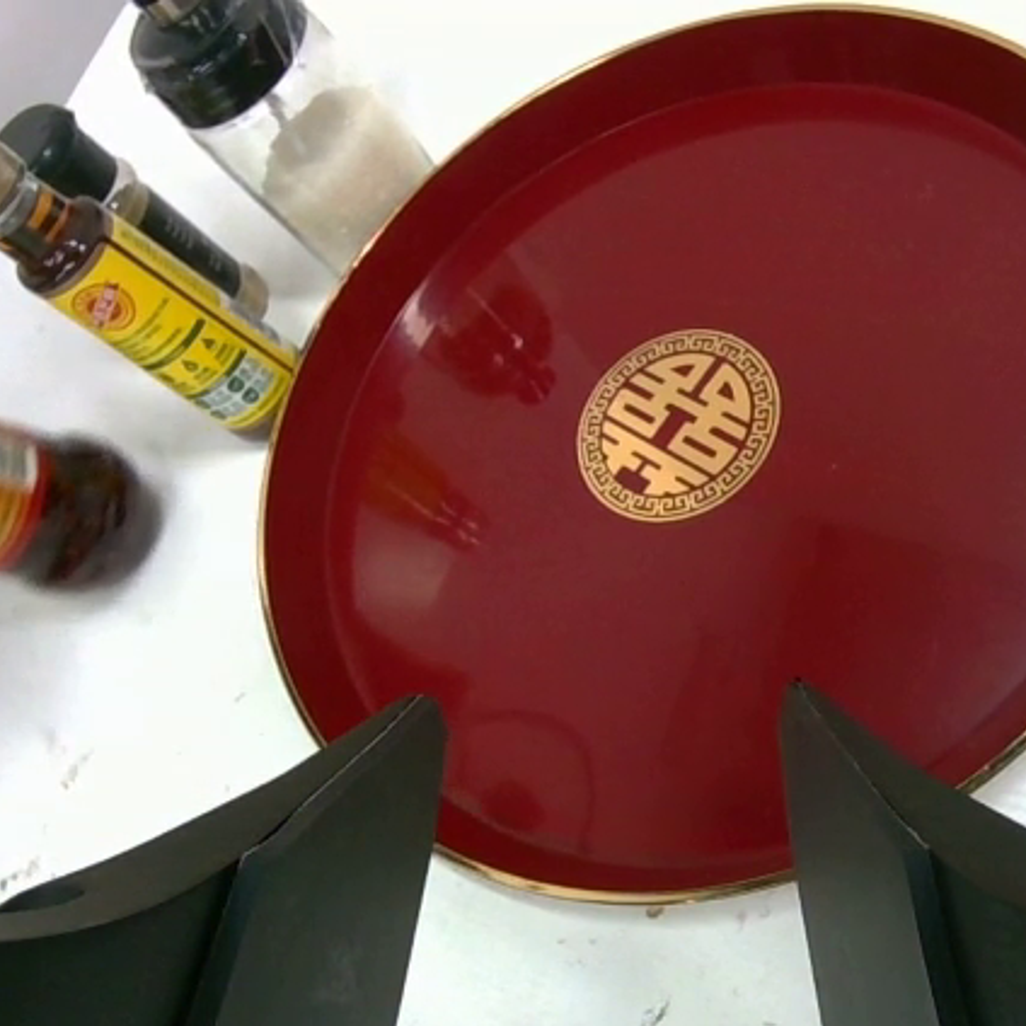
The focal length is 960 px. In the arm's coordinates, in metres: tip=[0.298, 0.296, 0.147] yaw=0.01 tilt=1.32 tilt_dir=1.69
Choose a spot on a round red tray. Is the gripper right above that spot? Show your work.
Round red tray: pixel (777, 361)
Going straight down, the gripper lands at: (804, 838)
Error right in the image: about 0.006 m, after correcting for the viewing angle (in raw pixels, the point is left of the landing spot)
Error up in the image: about 0.148 m
Image right, in the arm's axes = (cos(yaw), sin(yaw)) = (cos(0.01), sin(0.01)) = (1.000, 0.010)
Image up, in the arm's axes = (-sin(yaw), cos(yaw)) = (-0.010, 1.000)
Move = error right * image right + error up * image up = 0.006 * (1.000, 0.010) + 0.148 * (-0.010, 1.000) = (0.005, 0.148) m
New position = tip + move = (0.298, 0.296) + (0.005, 0.148) = (0.303, 0.444) m
Distance to move = sqrt(0.005^2 + 0.148^2) = 0.148 m
Lined up (within 0.02 m)? 0.148 >= 0.02, so no
